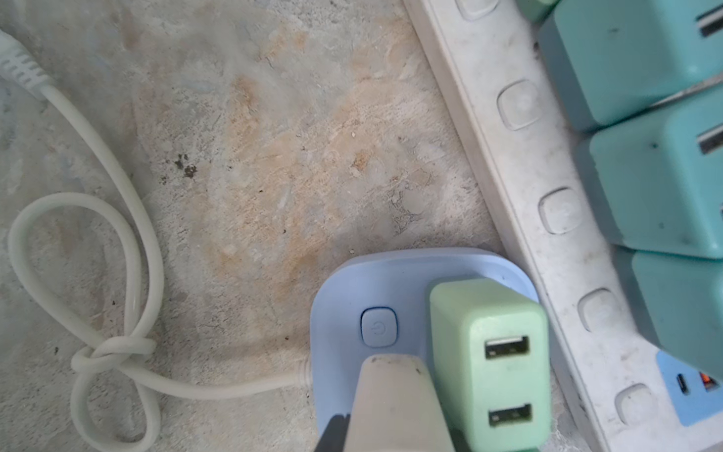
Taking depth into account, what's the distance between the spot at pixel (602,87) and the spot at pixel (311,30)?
0.121 metres
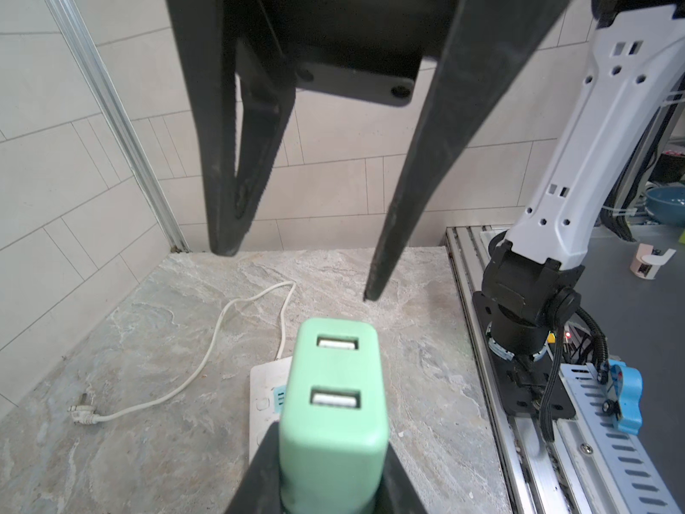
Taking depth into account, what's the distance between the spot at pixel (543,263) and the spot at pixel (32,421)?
0.708 metres
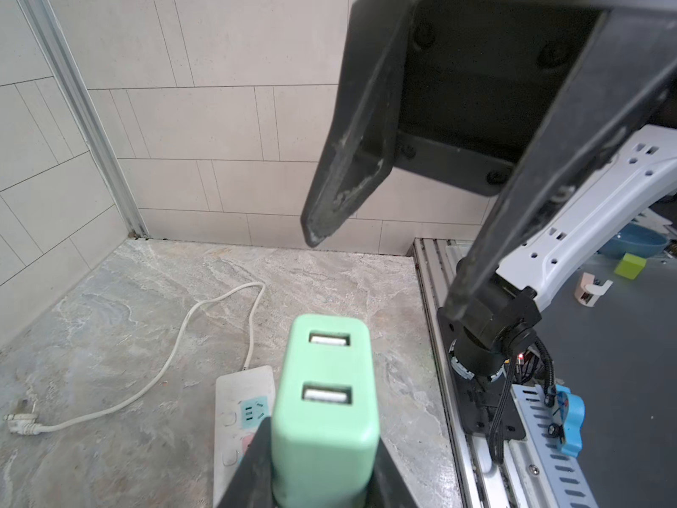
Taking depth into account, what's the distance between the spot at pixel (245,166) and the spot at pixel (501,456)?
0.628 metres
